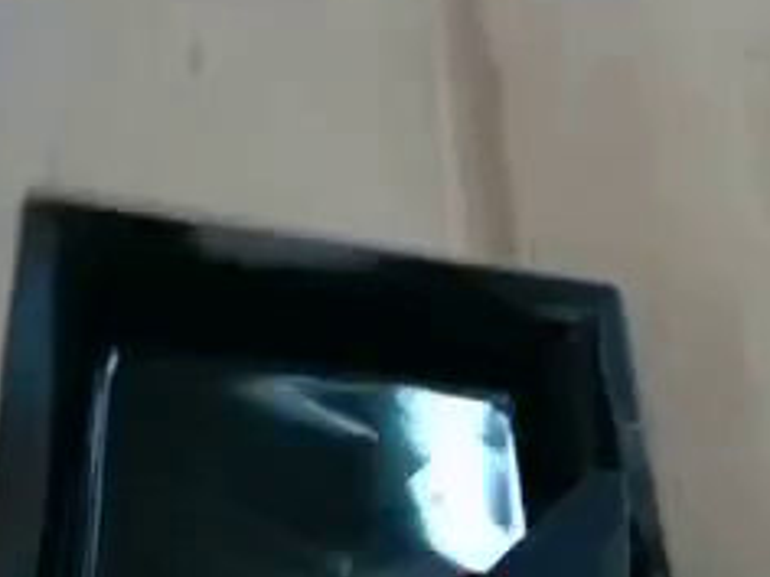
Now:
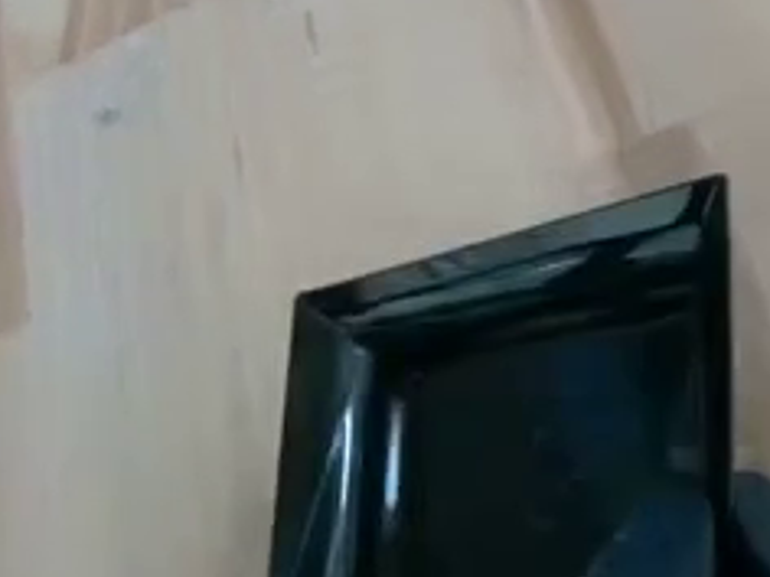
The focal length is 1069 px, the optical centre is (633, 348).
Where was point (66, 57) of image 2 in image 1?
out of view
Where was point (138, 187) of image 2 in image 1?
out of view
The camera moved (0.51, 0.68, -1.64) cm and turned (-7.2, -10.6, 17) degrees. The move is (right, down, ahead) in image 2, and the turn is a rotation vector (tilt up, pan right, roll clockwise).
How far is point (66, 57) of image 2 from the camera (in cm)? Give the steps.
Match in image 1: out of view, so can't triangulate
Depth by eye ≈ 19.1 cm
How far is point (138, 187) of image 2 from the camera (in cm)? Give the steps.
Match in image 1: out of view, so can't triangulate
Depth by eye ≈ 17.5 cm
